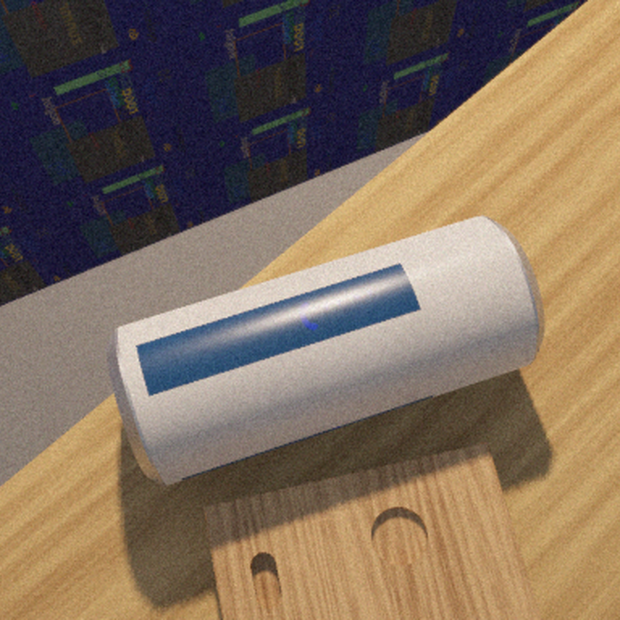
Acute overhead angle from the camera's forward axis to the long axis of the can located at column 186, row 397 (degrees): 72
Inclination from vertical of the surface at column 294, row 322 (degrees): 85
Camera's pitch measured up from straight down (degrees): 21
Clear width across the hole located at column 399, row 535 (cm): 1.8
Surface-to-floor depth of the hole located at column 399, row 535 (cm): 0.3
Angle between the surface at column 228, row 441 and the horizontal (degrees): 62
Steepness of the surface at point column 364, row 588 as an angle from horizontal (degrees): 0
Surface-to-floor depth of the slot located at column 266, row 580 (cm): 0.6
